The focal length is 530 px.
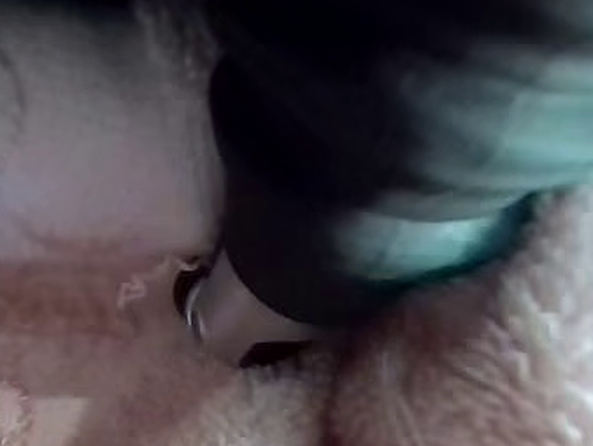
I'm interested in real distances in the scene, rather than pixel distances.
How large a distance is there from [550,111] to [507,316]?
0.079 ft

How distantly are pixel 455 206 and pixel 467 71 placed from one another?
0.55 inches

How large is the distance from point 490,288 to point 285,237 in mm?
25

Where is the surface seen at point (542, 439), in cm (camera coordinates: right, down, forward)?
(2.9, 2.6, 6.4)

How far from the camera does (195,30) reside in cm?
8.4

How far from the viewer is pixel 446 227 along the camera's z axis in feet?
0.199

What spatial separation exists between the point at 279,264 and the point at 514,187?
0.028 meters

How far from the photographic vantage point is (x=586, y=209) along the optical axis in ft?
0.212

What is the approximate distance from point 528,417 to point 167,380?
52 millimetres

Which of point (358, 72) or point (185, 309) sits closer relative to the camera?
point (358, 72)

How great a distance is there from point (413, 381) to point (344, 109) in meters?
0.036

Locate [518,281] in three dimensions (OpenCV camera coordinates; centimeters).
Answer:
(2.5, 0.7, 6.4)

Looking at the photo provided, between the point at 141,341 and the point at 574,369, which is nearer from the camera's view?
the point at 574,369

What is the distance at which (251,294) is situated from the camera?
0.231 ft

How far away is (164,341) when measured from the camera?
0.283ft

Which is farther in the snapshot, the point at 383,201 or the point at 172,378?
the point at 172,378

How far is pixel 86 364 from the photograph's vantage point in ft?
0.282

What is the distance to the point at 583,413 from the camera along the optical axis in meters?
0.062

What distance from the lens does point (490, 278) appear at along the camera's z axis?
0.065 m

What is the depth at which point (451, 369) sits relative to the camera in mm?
66

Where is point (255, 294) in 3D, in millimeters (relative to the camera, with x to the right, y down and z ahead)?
(-6, 10, 70)
